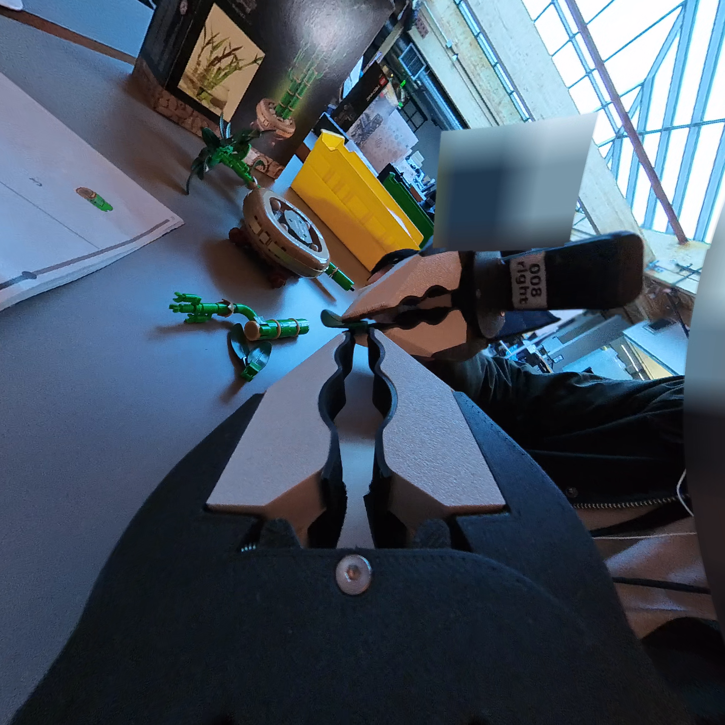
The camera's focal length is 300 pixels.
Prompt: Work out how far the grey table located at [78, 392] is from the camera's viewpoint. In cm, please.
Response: 14.4cm

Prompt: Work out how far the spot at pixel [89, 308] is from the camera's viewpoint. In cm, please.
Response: 16.9cm

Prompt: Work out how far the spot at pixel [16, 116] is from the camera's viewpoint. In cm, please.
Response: 20.2cm

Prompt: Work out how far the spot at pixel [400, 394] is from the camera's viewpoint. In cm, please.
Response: 9.4cm

